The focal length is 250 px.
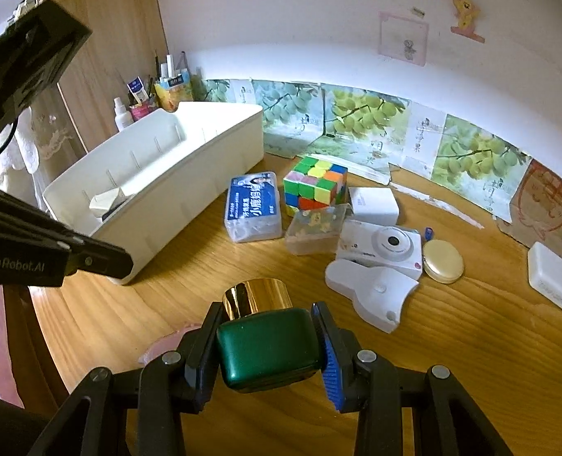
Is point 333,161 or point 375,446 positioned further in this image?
point 333,161

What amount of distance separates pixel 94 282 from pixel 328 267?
27.9 centimetres

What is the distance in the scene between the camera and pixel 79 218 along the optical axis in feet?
1.119

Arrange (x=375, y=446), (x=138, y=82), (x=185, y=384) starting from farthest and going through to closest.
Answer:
(x=138, y=82) > (x=185, y=384) > (x=375, y=446)

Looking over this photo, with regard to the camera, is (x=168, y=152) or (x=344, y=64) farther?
(x=168, y=152)

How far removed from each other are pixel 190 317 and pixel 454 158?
1.402 feet

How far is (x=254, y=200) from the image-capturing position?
27.7 cm

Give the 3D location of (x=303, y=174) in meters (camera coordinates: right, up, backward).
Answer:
(0.024, 0.058, -0.270)

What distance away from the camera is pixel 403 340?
0.189 meters

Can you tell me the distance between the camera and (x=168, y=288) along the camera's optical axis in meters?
0.242

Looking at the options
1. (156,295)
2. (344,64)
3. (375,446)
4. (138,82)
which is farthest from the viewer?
(138,82)

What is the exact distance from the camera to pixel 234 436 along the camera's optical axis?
5.63 inches

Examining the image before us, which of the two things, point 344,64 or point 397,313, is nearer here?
point 397,313

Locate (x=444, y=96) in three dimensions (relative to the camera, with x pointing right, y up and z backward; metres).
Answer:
(0.237, 0.195, -0.276)

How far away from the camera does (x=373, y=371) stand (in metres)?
0.065

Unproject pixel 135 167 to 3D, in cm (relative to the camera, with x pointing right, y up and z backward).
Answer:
(-27.7, 12.0, -42.2)

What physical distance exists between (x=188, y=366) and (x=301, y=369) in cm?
3.8

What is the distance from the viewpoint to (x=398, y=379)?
0.060m

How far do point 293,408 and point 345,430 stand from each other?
0.046m

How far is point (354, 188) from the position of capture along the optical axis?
29.3 cm

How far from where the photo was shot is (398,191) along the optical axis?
0.328 m

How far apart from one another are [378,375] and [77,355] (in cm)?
29.1

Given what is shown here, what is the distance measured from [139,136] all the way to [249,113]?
0.224 meters
